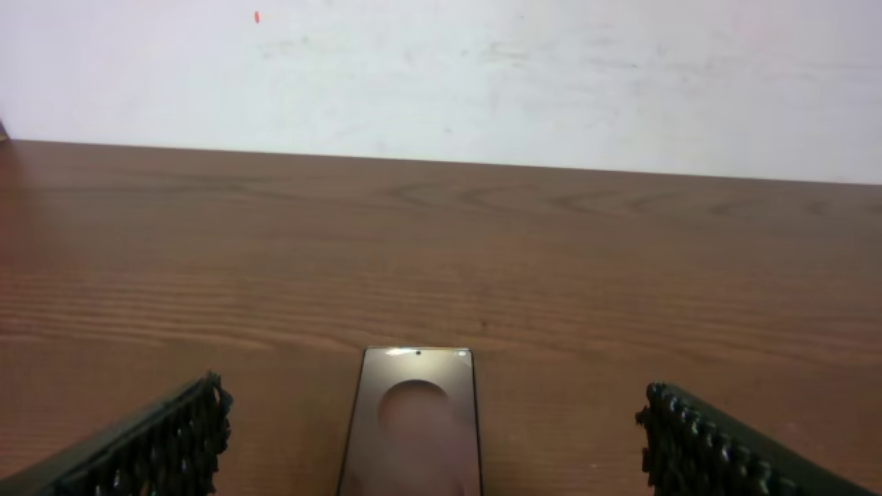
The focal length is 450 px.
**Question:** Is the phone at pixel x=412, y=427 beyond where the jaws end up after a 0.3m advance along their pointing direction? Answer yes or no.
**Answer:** No

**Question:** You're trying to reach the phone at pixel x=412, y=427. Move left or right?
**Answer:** left

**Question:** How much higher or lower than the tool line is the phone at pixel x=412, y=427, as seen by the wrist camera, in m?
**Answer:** down: 0.146

